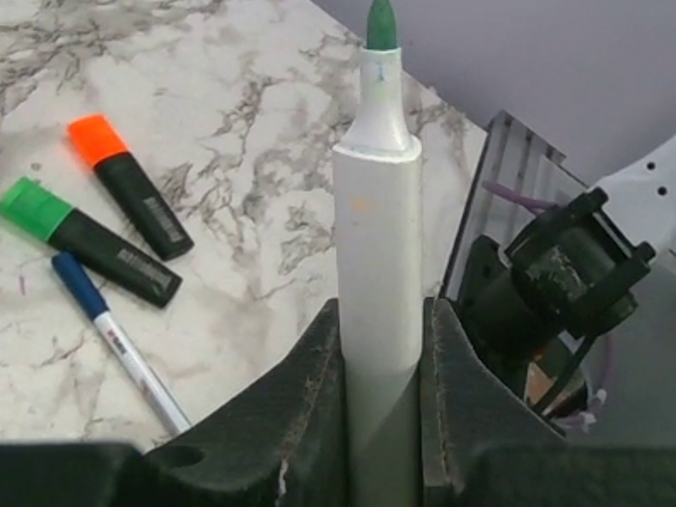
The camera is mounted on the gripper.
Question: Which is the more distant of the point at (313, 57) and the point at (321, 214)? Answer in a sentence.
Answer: It's the point at (313, 57).

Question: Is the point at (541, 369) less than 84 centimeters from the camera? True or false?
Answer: True.

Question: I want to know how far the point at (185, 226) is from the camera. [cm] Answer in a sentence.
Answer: The depth is 49.2 centimeters.

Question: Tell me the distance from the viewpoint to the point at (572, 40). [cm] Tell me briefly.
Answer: 71.7 centimeters from the camera.

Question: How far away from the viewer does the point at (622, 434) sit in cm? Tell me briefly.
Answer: Depth: 58.6 centimeters.

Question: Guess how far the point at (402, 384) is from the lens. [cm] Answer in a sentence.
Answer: It's about 11.2 centimeters away.

